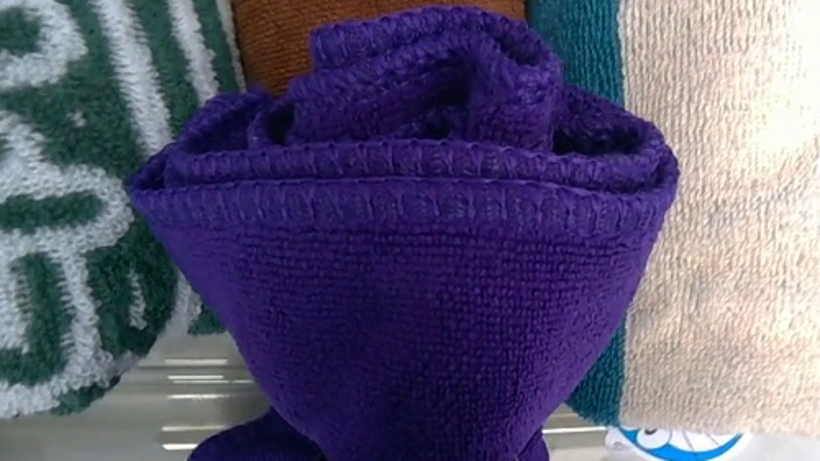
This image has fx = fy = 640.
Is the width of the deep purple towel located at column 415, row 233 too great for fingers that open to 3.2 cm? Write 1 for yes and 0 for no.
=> 1
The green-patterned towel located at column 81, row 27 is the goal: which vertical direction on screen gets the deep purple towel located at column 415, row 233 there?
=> up
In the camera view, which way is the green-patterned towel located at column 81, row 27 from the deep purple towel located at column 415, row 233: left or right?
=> left
